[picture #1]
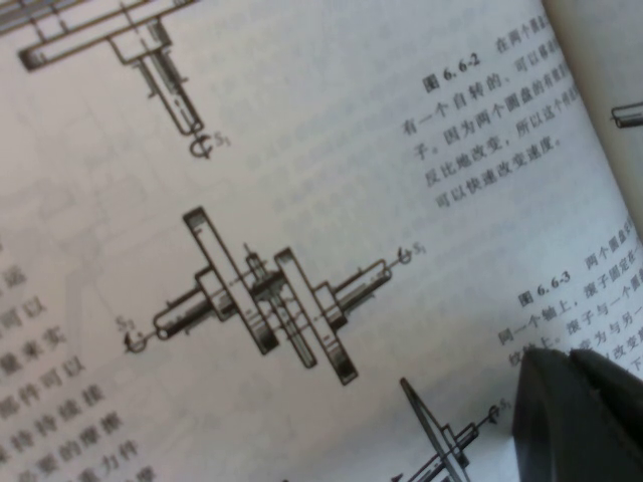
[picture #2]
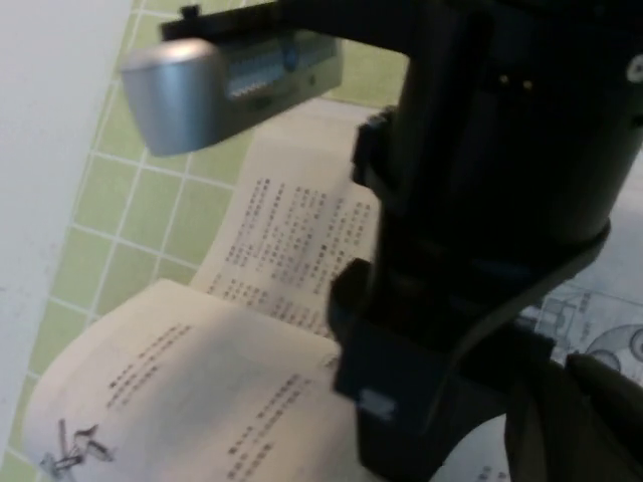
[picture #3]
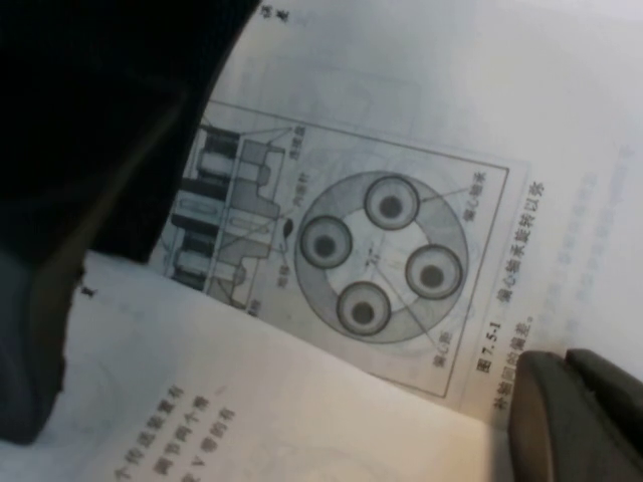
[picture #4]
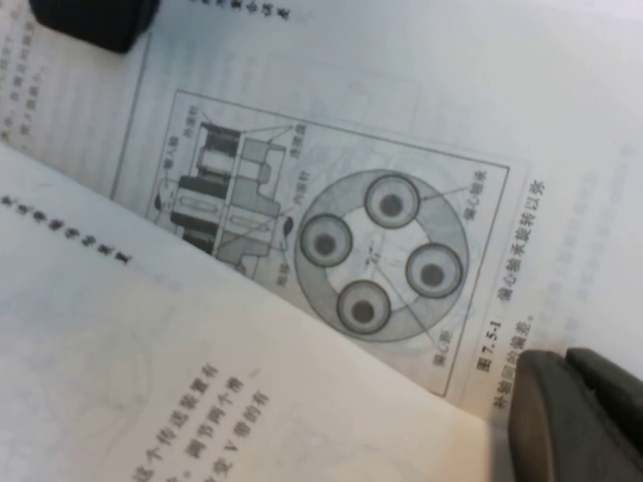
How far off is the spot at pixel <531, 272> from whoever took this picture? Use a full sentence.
The camera is separated from the spot at pixel <531, 272> by 11.3 cm.
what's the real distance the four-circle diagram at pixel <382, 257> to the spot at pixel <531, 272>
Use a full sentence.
The distance separating the four-circle diagram at pixel <382, 257> and the spot at pixel <531, 272> is roughly 2.8 cm.
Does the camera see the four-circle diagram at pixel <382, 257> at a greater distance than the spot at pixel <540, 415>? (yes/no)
Yes
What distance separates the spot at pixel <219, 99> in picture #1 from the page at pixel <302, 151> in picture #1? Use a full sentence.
In the real scene, the spot at pixel <219, 99> in picture #1 and the page at pixel <302, 151> in picture #1 are separated by 1.6 cm, point to point.
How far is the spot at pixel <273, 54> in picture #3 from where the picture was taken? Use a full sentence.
Relative to the camera, the spot at pixel <273, 54> in picture #3 sits at a depth of 14.5 cm.
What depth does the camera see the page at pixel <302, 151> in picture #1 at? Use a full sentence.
The camera is separated from the page at pixel <302, 151> in picture #1 by 9.5 cm.
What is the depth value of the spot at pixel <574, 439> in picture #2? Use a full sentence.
Looking through the camera, the spot at pixel <574, 439> in picture #2 is about 8.0 cm away.
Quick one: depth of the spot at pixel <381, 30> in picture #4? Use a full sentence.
In camera coordinates, the spot at pixel <381, 30> in picture #4 has a depth of 11.8 cm.
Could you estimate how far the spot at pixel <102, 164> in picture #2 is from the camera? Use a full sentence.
In camera coordinates, the spot at pixel <102, 164> in picture #2 has a depth of 41.3 cm.
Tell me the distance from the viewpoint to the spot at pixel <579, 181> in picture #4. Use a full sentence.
The range from the camera to the spot at pixel <579, 181> in picture #4 is 11.1 cm.
